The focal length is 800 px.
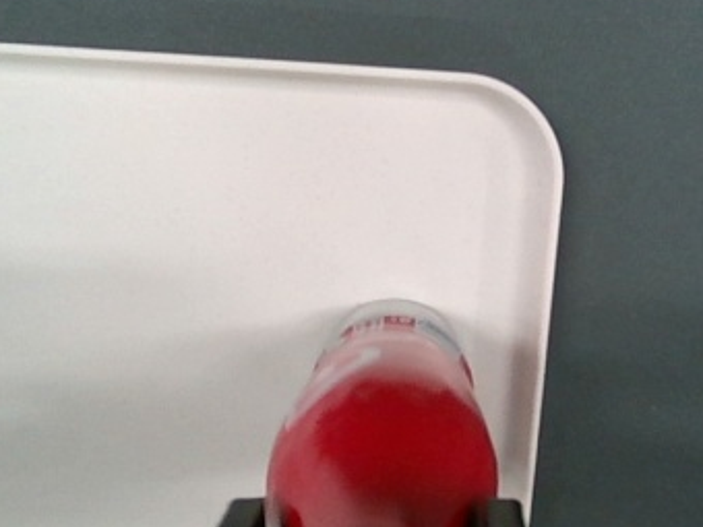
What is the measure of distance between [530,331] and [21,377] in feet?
0.613

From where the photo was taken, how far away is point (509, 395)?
11.47 inches

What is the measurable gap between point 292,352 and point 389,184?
0.232ft

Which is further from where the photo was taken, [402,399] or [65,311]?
[65,311]

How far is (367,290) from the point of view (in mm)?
289

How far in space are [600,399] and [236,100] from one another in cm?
17.2

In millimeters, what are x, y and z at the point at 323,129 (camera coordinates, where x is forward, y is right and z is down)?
(280, -9, -47)

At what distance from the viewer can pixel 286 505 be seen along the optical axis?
158 millimetres

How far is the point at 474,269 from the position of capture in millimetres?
285

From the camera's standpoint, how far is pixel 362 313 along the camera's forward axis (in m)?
0.275

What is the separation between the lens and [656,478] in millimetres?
296

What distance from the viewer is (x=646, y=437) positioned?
294 millimetres

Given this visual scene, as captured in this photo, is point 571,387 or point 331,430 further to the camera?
point 571,387

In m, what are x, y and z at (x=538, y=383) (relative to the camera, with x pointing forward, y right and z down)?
(0.287, 0.069, 0.044)

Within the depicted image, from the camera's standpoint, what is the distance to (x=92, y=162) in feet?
0.941

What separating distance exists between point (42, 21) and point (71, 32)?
0.034 ft

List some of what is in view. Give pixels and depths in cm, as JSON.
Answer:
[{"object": "pale tray", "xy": [56, 286], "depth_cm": 29.5}, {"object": "bottle", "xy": [375, 494], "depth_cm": 14.8}]

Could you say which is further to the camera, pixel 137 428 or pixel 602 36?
pixel 137 428
